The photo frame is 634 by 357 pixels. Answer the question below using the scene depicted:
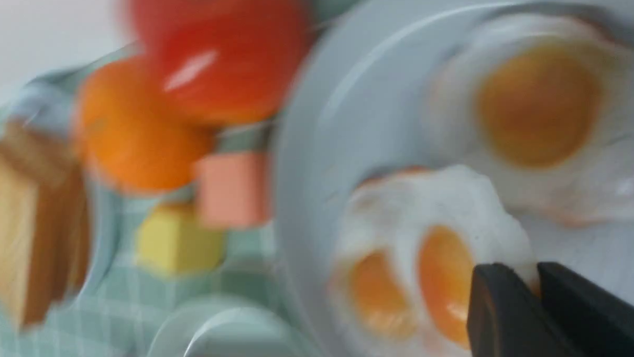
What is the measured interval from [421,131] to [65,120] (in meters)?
0.30

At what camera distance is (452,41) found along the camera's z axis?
181mm

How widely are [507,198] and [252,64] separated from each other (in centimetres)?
11.0

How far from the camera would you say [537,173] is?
0.545 feet

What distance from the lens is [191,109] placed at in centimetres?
21.7

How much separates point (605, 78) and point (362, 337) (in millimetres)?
144

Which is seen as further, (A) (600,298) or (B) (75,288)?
(B) (75,288)

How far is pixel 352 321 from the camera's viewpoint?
8.72 inches

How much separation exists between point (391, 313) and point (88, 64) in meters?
0.30

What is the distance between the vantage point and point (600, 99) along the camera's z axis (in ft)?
0.50

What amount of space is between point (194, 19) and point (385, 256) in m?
0.12

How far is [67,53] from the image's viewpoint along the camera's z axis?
0.34 m

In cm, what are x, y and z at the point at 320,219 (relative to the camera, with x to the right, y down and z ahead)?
(0.2, 2.0, 23.0)

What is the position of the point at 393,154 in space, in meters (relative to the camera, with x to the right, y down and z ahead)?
(0.033, -0.010, 0.204)

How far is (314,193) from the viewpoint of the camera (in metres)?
0.23

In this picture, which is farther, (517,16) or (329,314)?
(329,314)

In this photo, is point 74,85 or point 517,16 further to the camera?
point 74,85

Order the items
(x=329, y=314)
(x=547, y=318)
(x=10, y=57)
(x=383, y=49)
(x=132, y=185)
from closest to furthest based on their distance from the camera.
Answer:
(x=547, y=318) → (x=383, y=49) → (x=329, y=314) → (x=132, y=185) → (x=10, y=57)

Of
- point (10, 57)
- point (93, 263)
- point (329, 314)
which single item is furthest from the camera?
point (93, 263)

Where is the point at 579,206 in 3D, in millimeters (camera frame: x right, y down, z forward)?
(90, 10, 161)

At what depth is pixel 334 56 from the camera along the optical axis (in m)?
0.20

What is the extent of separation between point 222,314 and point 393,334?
12.4cm

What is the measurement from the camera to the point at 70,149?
0.37 meters
